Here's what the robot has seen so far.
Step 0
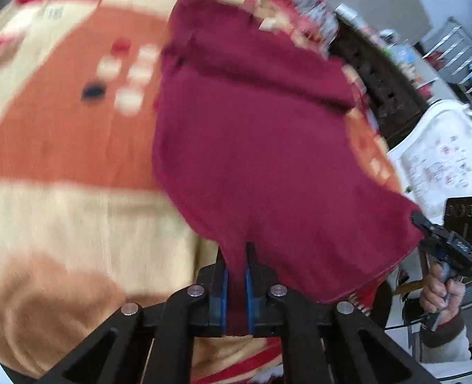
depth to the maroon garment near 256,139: 23 cm
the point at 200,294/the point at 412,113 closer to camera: The point at 200,294
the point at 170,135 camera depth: 18 cm
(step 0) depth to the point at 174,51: 23 cm
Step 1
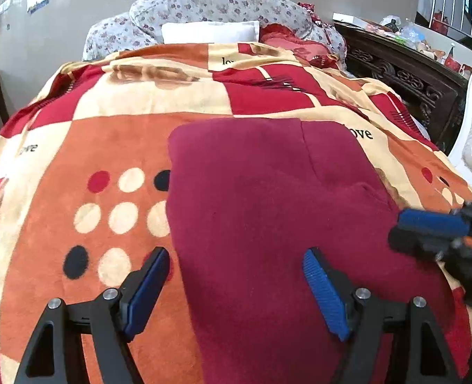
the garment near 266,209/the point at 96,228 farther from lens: The point at 96,228
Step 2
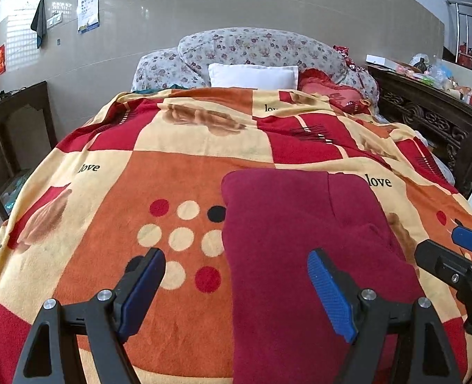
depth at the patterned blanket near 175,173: 34 cm
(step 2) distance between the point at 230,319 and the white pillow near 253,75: 90 cm
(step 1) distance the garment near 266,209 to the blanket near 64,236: 19 cm
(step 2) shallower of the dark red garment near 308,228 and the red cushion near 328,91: The dark red garment
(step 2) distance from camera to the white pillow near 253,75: 83 cm
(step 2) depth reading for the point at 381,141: 52 cm
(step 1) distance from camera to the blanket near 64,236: 16 cm
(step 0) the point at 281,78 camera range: 30 cm
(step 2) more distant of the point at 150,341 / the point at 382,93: The point at 382,93
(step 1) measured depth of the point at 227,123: 19 cm
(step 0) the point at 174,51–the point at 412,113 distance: 113 cm
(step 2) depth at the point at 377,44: 104 cm
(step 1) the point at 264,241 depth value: 11 cm
